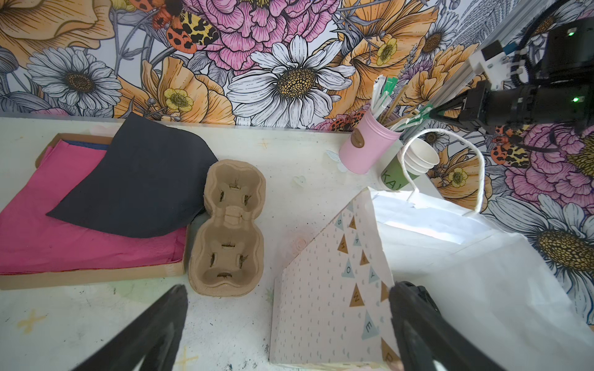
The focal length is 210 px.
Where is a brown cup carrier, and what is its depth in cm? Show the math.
Location: (225, 268)
Edge pixels: (221, 296), (243, 162)
Apparent size = sqrt((243 - 221)^2 + (296 - 162)^2) = 136 px
Physical size: about 21.5 cm
Distance = focal length * physical size / apparent size = 210 * 21.5 / 136 = 33.2 cm
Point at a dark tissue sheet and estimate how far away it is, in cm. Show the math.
Location: (139, 197)
Edge pixels: (117, 234), (153, 121)
Apparent size = sqrt((153 - 117)^2 + (234 - 121)^2) = 119 px
Physical size: about 19.3 cm
Distance = focal length * physical size / apparent size = 210 * 19.3 / 119 = 34.1 cm
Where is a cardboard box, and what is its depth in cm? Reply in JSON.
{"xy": [85, 276], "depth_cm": 26.3}
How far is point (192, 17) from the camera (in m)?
0.378
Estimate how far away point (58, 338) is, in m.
0.249
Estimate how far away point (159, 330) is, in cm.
7.3
